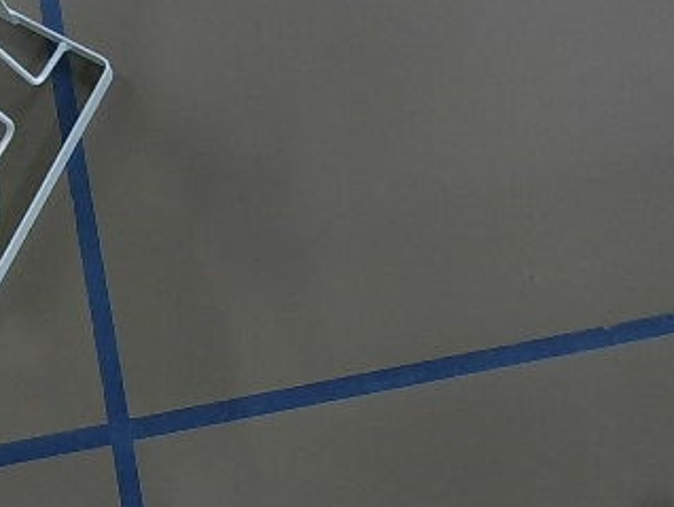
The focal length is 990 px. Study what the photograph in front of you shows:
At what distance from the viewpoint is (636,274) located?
48.3cm

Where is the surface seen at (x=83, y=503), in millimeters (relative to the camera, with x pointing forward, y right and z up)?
(450, -116, -115)

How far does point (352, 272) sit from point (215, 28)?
0.139m

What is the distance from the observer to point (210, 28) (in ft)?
1.582

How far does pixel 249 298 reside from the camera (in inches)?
18.41

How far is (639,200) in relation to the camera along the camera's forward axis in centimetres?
48.8

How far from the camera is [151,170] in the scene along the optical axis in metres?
0.471

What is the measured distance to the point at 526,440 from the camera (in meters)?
0.469

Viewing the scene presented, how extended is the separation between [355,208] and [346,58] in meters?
0.076

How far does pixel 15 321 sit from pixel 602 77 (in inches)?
12.15

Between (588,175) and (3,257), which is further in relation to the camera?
(588,175)

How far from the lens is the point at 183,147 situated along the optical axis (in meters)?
0.474

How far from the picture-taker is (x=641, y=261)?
484 millimetres

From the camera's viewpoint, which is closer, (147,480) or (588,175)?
(147,480)

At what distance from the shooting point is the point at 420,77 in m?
0.487

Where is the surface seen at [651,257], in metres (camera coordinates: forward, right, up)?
(0.485, 0.150, -0.002)

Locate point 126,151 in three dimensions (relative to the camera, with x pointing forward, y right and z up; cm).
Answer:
(47.1, -10.2, 4.9)

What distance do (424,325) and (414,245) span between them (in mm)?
39

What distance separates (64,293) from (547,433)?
23.6 centimetres

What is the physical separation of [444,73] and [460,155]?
0.139 feet
